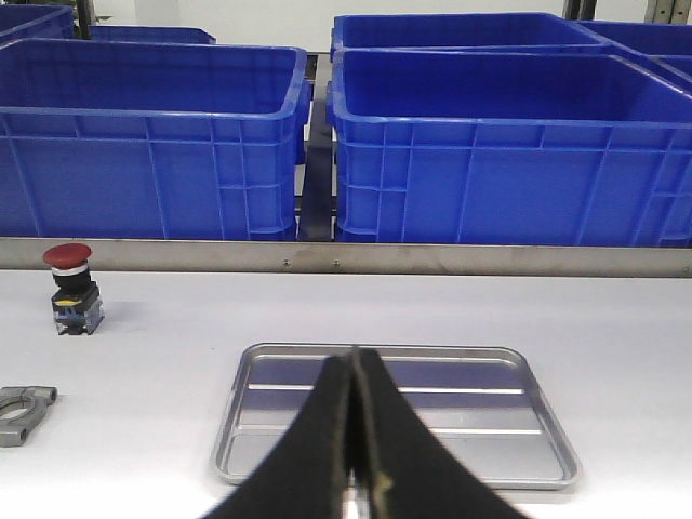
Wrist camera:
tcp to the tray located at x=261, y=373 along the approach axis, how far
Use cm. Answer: ~26.7 cm
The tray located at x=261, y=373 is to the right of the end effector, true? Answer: No
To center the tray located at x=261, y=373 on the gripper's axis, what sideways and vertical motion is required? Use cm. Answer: Left: 6.9 cm / down: 17.4 cm
